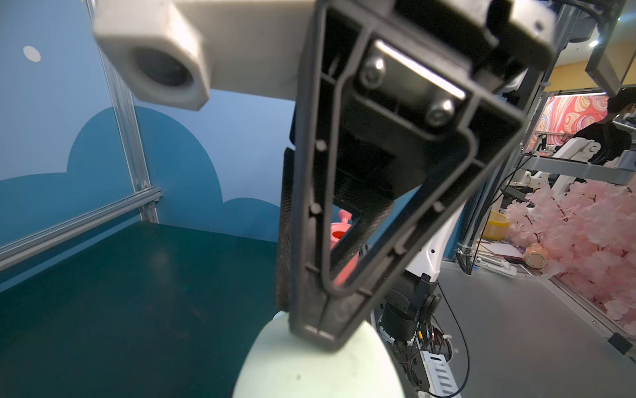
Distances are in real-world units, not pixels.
est. distance pixel x=502, y=331 to pixel x=385, y=353 - 58.5 centimetres
measured distance pixel x=246, y=337 to pixel x=184, y=207 - 50.5 centimetres
depth of pixel x=100, y=90 - 56.2 centimetres
pixel x=385, y=353 vs pixel x=184, y=207 nearer camera - Pixel x=385, y=353
pixel x=138, y=159 depth estimate - 66.5 centimetres
